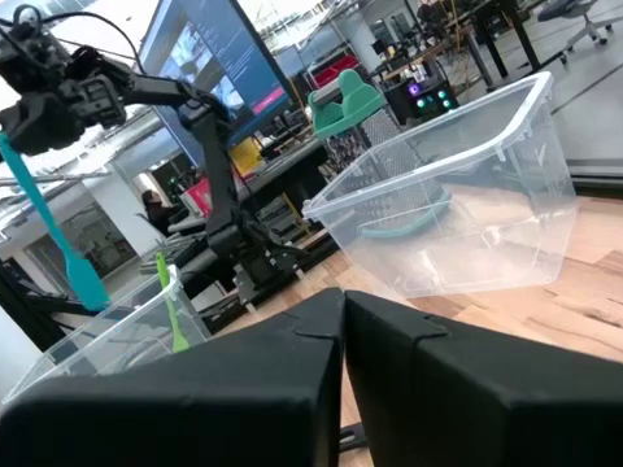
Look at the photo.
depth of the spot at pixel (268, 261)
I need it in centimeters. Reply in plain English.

The depth of the spot at pixel (268, 261) is 78.2 cm.

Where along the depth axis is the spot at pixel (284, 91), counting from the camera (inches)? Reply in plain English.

The spot at pixel (284, 91) appears at a camera distance of 40.1 in.

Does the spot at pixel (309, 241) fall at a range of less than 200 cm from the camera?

yes

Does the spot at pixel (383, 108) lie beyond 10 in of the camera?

yes

